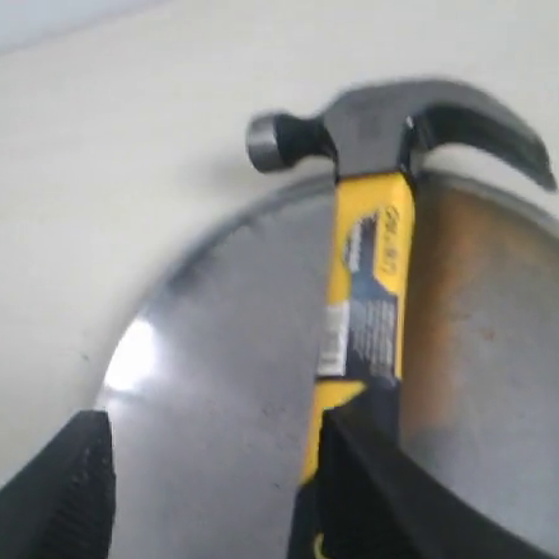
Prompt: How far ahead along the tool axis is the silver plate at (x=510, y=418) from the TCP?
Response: about 2.5 inches

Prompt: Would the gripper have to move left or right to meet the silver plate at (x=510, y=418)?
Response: right

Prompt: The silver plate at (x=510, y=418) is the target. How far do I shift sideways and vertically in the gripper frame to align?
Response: right: 3.6 inches / down: 1.3 inches

